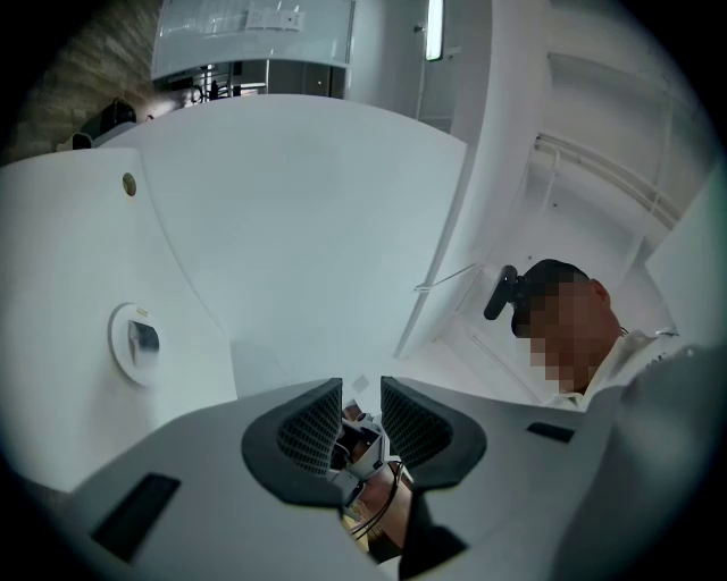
1. checking depth order, the spot at pixel (302, 360) or the spot at pixel (347, 362) nearer the camera?
A: the spot at pixel (302, 360)
B: the spot at pixel (347, 362)
A
2. Tell me the distance from the camera to the spot at pixel (366, 278).
A: 26.5 centimetres
B: 40.9 centimetres
C: 63.2 centimetres
D: 97.6 centimetres
D
3. closer one? the spot at pixel (319, 242) / the spot at pixel (354, 414)
A: the spot at pixel (319, 242)
B: the spot at pixel (354, 414)
A
4. How far away does the spot at pixel (437, 211) sit from the point where this was shot?
A: 95.3 centimetres
B: 156.6 centimetres
C: 58.0 centimetres
A
5. Quick one: depth of the spot at pixel (477, 373)?
A: 359.1 centimetres
B: 230.7 centimetres
B
